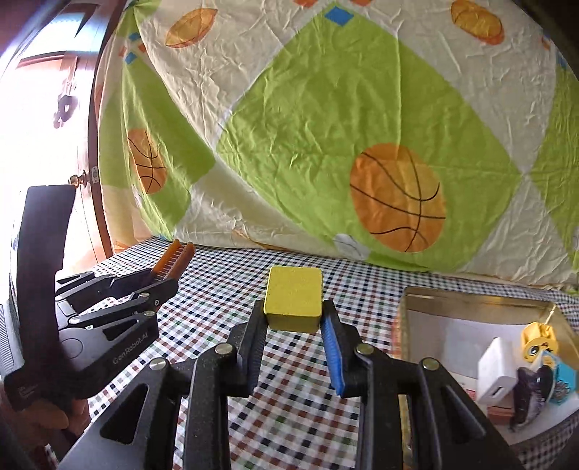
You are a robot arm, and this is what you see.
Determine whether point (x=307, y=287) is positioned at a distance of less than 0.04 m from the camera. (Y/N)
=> N
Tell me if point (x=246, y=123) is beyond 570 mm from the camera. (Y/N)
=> N
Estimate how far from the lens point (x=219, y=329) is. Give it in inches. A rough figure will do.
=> 9 in
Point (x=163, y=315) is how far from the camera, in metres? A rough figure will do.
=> 0.25 m
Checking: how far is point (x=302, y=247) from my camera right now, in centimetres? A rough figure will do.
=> 41 cm
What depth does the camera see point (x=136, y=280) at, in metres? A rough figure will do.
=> 0.17 m
